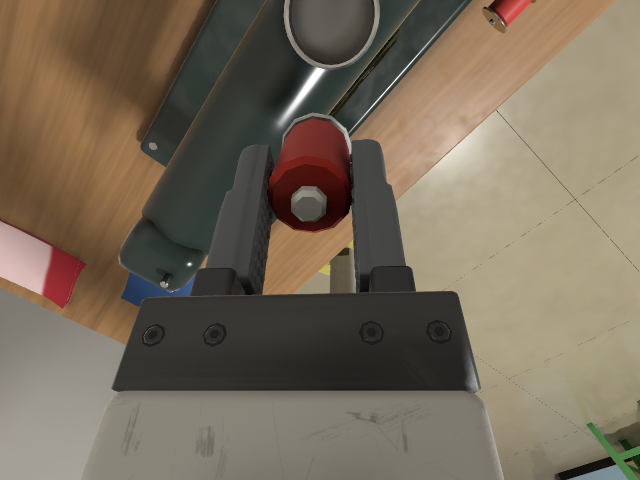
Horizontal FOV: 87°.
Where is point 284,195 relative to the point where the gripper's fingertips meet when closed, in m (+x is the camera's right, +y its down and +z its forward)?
(-0.009, 0.016, -0.016)

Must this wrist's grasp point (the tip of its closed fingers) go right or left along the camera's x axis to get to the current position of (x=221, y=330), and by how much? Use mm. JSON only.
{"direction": "left", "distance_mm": 17}

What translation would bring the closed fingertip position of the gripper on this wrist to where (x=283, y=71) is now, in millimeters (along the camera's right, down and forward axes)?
(-16, -55, 45)

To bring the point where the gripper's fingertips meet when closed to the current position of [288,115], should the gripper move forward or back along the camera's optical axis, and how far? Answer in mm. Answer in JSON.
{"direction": "forward", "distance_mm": 57}

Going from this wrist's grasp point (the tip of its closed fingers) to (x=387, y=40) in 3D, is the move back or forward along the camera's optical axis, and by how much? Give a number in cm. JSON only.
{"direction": "forward", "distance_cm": 6.2}

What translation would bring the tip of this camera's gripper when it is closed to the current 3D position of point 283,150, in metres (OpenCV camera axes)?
(-0.011, -0.003, -0.001)

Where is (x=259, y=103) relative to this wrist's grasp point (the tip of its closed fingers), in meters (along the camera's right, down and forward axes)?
(-0.029, -0.042, 0.053)

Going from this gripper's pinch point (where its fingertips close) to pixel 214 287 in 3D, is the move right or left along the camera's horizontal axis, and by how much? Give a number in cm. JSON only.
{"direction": "left", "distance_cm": 2.3}

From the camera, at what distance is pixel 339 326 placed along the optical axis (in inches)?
2.66

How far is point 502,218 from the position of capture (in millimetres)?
1319

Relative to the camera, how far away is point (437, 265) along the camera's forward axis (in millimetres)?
1462

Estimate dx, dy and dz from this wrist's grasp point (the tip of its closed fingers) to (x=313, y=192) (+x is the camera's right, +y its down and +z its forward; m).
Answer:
(0.001, 0.015, -0.022)

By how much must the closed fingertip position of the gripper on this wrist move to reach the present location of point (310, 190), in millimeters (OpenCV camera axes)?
(0, 15, -22)

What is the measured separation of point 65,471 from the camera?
715mm

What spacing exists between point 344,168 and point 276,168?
0.022m

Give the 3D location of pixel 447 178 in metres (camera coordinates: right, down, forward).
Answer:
(0.466, -0.225, 1.234)

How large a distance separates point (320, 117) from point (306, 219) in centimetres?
5.6

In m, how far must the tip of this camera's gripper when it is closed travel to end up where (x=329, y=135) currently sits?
0.011

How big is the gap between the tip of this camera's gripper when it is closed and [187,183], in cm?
11.8
